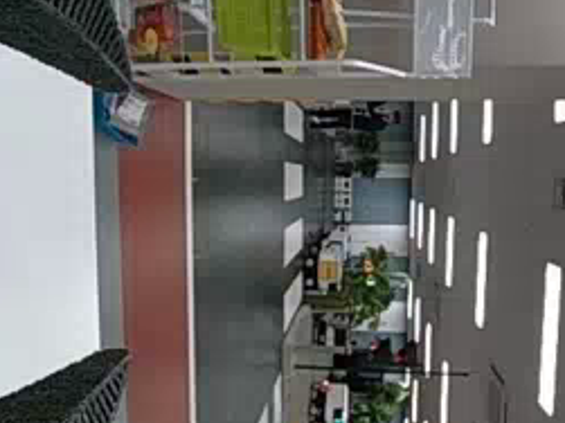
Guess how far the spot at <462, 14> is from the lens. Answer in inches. 62.2 in
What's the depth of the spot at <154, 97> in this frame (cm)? 280.3 cm
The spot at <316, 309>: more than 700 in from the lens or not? No
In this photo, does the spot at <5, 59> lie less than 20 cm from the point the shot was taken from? No
